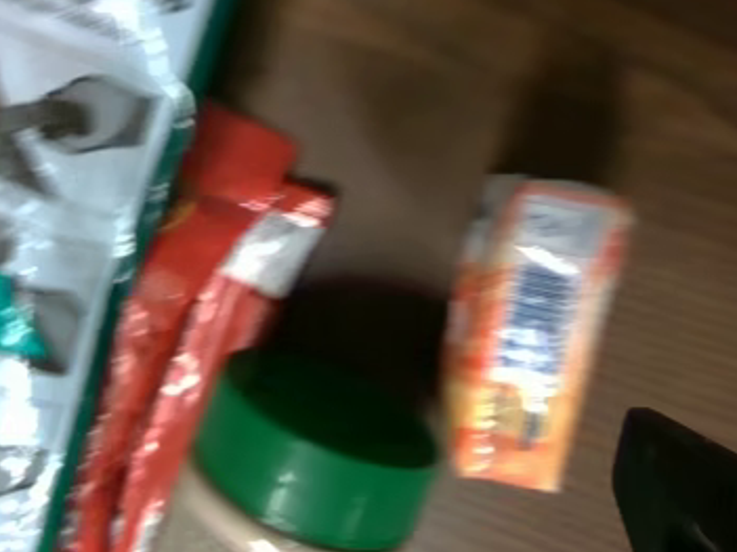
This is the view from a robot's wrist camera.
Distance of the point at column 475, row 296 from the lens?
=> 0.178 metres
Quick one: depth of the point at column 30, row 80?
=> 0.164 metres
Estimate how far the point at column 515, row 288 lies from the point at column 649, row 114 in the physical scene.
=> 0.081 metres
For this image, determine the depth of the point at column 649, row 114.
=> 0.209 metres
Would the point at column 192, row 156 be farther from the viewpoint than the point at column 87, row 114?
=> yes
the depth at the point at column 173, row 66?
=> 0.168 metres
Estimate the camera's range to the point at column 515, row 288.
=> 0.167 metres
